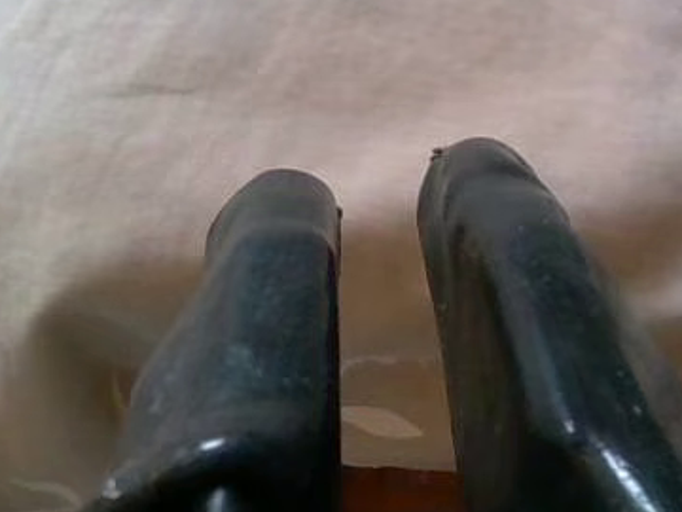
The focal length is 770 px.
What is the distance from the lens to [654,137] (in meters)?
0.161

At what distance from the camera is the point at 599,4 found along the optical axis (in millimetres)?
169

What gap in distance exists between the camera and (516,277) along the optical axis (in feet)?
0.215

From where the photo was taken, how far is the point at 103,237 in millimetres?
165

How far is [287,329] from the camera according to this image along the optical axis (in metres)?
0.063

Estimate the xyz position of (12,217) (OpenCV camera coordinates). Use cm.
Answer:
(-7.4, -0.9, 17.4)

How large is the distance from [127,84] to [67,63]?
0.062 feet

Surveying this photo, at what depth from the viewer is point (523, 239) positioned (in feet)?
0.228

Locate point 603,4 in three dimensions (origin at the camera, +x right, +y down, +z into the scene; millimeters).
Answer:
(59, -56, 169)

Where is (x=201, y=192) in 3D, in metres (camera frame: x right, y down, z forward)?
(-0.029, -0.013, 0.161)

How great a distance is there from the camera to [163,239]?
6.36 inches

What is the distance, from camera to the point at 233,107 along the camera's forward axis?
166 mm

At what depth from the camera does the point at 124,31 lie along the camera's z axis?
175 mm
